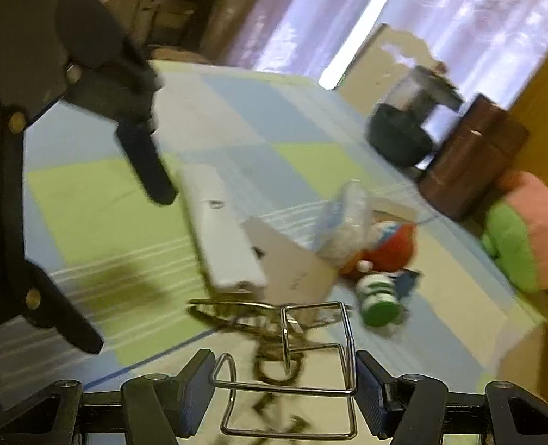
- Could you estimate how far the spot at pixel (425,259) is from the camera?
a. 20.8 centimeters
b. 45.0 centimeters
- b
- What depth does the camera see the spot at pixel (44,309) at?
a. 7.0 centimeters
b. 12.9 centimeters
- b
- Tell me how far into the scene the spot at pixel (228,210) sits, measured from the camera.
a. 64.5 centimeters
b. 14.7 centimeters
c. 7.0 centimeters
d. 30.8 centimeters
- d
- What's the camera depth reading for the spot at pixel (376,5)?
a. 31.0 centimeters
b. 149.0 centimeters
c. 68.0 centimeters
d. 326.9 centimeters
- b
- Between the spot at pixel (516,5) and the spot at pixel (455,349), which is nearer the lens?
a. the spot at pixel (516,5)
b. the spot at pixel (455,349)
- b
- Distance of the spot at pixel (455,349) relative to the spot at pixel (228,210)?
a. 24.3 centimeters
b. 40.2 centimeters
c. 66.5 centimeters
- a
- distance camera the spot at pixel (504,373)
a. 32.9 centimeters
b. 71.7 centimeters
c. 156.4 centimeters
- a
